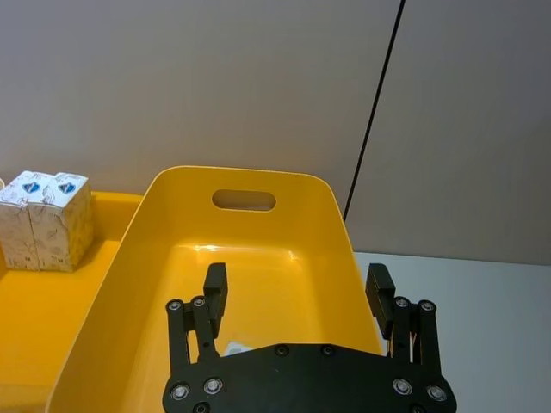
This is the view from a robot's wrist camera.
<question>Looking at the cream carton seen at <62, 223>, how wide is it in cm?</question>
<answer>6.5cm</answer>
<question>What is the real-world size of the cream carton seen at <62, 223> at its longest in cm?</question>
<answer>11.2cm</answer>
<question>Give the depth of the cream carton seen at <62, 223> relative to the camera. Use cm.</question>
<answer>35.0cm</answer>
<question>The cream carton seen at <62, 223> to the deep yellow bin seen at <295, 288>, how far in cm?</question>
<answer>27.0cm</answer>
